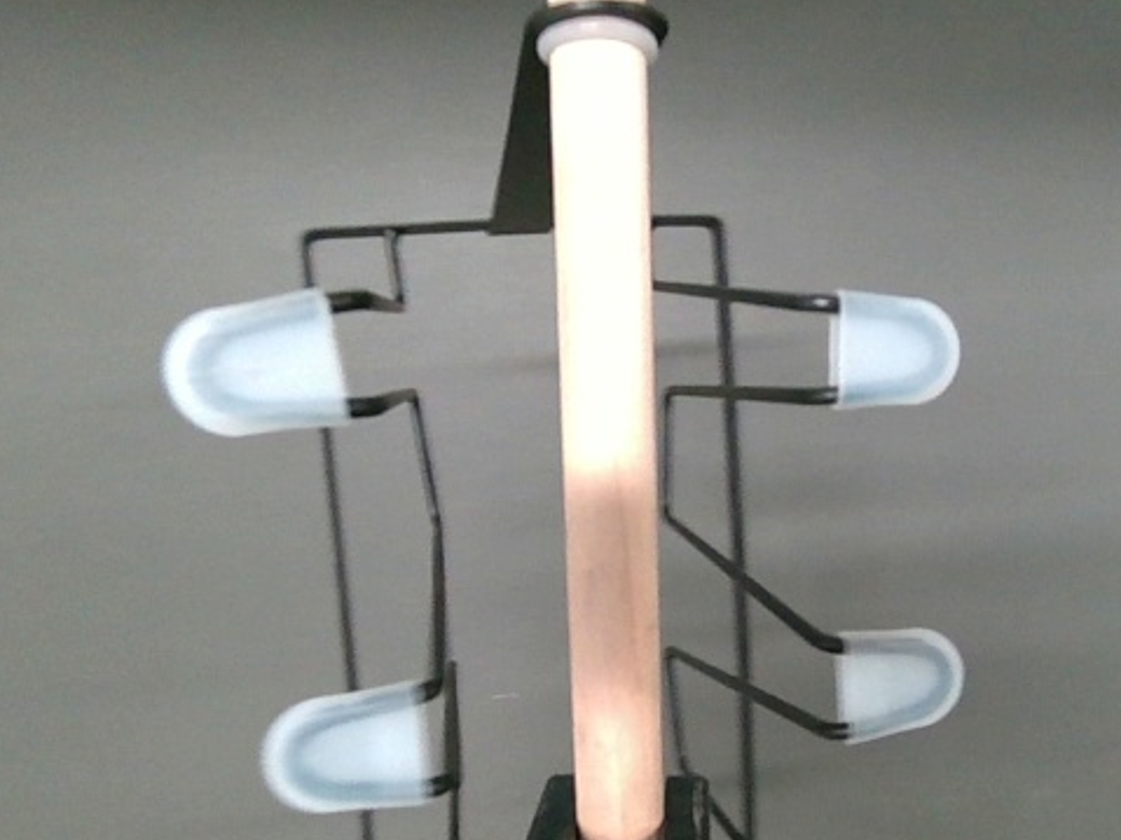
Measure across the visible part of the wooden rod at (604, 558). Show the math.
Physical size ≈ 1.3 cm
Opposite edges: (568, 559), (657, 557)
Apparent size = √((657 - 568)² + (559 - 557)²) = 89 px
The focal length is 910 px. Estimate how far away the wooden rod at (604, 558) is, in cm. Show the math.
Depth = focal length × physical size / apparent size = 910 × 1.3 / 89 = 13.3 cm
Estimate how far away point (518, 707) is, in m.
0.519
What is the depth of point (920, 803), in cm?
53.8
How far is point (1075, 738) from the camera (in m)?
0.535
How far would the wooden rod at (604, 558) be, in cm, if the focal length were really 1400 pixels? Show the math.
Depth = focal length × physical size / apparent size = 1400 × 1.3 / 89 = 20.4 cm
